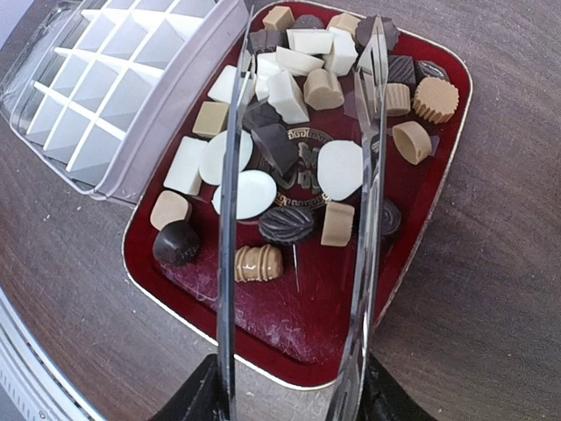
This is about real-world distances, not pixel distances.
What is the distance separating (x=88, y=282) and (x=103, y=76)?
16.9cm

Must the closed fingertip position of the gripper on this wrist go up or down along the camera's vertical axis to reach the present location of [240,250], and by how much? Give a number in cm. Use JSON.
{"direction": "up", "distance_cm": 3.0}

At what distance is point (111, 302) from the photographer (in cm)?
19.9

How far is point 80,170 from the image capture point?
172mm

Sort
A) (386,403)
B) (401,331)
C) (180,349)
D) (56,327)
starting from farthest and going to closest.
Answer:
(56,327) → (180,349) → (401,331) → (386,403)

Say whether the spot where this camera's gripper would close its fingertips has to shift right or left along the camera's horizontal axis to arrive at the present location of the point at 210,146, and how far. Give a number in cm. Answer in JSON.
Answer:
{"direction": "left", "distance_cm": 4.7}

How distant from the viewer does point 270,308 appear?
0.578 ft

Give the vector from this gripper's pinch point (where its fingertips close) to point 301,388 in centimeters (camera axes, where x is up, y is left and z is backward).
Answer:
(-4.6, -0.8, -5.4)

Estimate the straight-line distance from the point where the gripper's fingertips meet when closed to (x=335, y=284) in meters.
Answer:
0.085

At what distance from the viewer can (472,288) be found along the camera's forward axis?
0.157 meters

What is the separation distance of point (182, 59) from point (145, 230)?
11.6 centimetres

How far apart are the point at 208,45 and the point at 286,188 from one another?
0.109 m

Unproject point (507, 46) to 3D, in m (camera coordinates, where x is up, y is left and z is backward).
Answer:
(0.136, -0.188, -0.176)

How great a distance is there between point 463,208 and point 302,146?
11.2cm

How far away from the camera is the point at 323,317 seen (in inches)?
6.70

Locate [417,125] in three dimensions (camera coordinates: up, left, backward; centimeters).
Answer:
(4.9, -7.9, -16.0)

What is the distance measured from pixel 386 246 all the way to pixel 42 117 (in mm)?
291

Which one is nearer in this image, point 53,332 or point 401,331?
point 401,331

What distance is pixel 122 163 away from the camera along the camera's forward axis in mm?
158

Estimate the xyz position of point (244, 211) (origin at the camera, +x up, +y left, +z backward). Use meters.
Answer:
(-0.002, 0.023, -0.173)

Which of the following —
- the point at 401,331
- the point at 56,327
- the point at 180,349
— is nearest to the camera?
the point at 401,331

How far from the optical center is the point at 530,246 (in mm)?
153

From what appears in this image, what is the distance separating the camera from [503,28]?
0.179m

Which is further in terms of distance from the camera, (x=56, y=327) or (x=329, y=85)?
(x=56, y=327)

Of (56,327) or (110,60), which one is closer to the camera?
(110,60)

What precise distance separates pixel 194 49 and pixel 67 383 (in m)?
0.307

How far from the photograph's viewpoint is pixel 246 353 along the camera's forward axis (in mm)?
161
